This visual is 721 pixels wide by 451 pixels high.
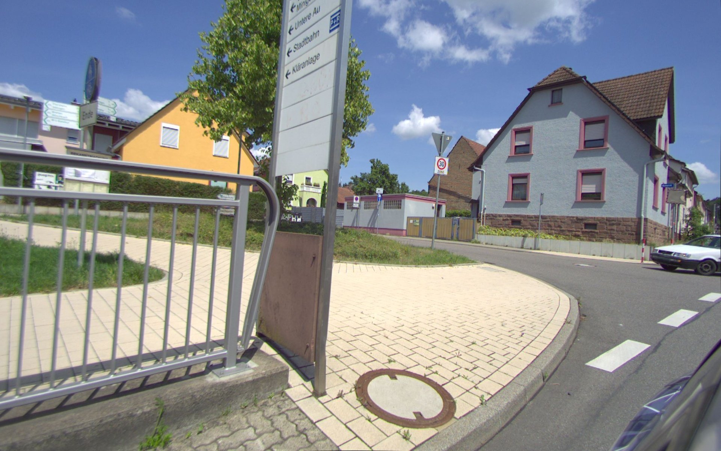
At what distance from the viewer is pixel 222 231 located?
239 cm

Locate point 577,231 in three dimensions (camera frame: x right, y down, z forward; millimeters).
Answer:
(12413, 533, 20841)

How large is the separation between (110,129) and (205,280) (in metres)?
26.5

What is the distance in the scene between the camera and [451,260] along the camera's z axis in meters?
10.9

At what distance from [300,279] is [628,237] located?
19.6 metres

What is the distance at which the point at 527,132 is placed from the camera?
920 inches

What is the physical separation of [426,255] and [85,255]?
8.19 metres

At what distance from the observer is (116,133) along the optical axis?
2678cm

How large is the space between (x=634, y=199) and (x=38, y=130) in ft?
116

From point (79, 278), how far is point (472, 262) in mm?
9648

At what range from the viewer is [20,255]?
5354 mm

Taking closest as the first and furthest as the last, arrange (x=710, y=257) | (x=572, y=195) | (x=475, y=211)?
(x=710, y=257), (x=572, y=195), (x=475, y=211)

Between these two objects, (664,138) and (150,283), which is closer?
(150,283)

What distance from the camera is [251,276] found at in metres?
6.36

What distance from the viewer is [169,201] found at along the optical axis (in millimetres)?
2223

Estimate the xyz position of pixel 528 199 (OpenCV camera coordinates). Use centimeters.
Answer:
(1059, -126, 2288)

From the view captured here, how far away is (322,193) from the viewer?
53780 millimetres

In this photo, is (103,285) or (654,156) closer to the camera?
(103,285)

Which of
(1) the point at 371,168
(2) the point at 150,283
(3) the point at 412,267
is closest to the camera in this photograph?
(2) the point at 150,283

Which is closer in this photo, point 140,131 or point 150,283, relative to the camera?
point 150,283

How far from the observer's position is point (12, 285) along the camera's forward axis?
459 cm

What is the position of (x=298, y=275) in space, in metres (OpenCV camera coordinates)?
(-1.07, 0.98, 6.95)

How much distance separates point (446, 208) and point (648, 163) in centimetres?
1541
